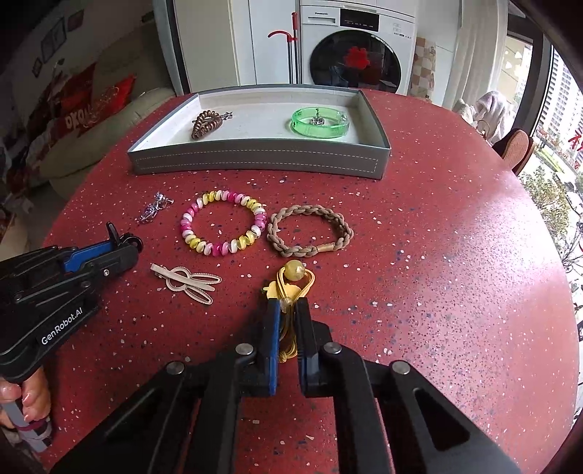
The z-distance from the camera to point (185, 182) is 0.211m.
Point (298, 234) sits 0.166m from the camera.
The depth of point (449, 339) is 0.113m.
